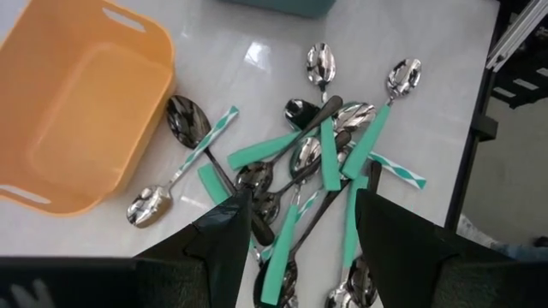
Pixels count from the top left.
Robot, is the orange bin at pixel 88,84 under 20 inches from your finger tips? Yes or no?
yes

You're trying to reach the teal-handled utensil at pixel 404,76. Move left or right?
right

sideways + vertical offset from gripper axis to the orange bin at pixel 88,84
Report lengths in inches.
9.4 inches left / 1.0 inches up

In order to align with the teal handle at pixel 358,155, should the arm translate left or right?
right

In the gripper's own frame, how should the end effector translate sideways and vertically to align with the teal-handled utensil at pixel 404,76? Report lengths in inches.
6.3 inches right / 1.2 inches up

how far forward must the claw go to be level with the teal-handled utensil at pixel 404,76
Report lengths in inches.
11.3 inches

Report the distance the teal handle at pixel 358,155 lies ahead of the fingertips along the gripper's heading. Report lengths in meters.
0.220 meters

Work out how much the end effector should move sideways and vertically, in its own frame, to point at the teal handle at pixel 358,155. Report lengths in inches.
3.5 inches right / 2.3 inches down

